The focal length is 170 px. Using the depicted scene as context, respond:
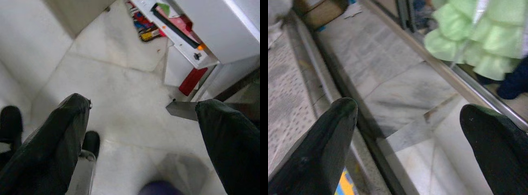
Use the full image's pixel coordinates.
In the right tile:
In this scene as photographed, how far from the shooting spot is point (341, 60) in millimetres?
1100

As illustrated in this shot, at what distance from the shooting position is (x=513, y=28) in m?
0.405

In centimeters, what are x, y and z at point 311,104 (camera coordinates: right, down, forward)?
(-23.3, 2.0, 44.6)

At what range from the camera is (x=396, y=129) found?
2.649ft

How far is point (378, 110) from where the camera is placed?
2.866 feet

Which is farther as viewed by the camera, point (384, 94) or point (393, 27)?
point (393, 27)

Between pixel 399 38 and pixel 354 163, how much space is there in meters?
0.883

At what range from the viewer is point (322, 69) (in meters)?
0.639

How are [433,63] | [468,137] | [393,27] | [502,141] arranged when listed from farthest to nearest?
[393,27] > [433,63] > [468,137] > [502,141]

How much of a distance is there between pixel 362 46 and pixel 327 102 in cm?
73.1

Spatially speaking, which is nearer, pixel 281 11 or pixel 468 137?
pixel 468 137

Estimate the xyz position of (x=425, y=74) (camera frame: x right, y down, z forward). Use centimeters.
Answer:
(14.3, -12.5, 91.1)

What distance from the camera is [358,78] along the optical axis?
0.995 m

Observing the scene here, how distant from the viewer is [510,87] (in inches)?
19.55

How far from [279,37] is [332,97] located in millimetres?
375

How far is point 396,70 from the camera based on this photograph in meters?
0.963

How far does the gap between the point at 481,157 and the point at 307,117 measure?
443mm

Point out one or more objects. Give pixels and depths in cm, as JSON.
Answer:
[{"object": "pale green ruffled garment", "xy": [466, 36], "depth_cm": 54.6}, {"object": "metal sliding-door track", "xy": [471, 87], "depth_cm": 74.1}, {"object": "grey textured mat", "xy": [288, 93], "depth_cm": 48.7}]
